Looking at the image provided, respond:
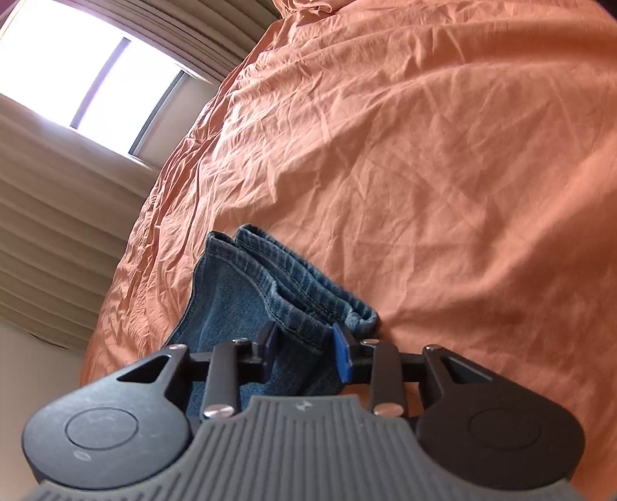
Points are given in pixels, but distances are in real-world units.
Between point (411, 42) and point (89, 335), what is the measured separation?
7.663ft

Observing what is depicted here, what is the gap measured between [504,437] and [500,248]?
91 millimetres

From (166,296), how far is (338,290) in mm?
312

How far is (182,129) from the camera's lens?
1508 millimetres

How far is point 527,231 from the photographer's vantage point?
9.7 centimetres

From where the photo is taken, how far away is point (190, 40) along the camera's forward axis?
1.159 meters

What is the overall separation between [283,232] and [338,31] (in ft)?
0.946

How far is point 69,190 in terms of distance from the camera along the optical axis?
120.9 centimetres

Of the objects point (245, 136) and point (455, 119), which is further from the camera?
point (245, 136)

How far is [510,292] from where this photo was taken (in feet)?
0.320

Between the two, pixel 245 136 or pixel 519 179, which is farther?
pixel 245 136

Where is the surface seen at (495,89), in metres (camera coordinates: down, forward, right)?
(-0.098, 0.120, 0.113)

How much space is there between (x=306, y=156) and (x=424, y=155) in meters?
0.111

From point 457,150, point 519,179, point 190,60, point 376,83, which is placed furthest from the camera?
point 190,60

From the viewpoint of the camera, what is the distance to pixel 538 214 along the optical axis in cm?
9.4

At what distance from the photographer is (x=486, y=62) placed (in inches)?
5.05

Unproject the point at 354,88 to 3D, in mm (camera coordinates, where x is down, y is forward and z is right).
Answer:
(-152, 226, 45)

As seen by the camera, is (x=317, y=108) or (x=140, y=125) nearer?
(x=317, y=108)

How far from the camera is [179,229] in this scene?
0.482 m

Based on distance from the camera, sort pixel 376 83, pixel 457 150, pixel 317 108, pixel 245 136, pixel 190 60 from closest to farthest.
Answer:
pixel 457 150, pixel 376 83, pixel 317 108, pixel 245 136, pixel 190 60

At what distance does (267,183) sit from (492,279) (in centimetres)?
22.9

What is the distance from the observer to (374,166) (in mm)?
179

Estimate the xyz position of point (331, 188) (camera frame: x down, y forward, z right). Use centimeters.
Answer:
(-4.9, 20.6, 2.0)
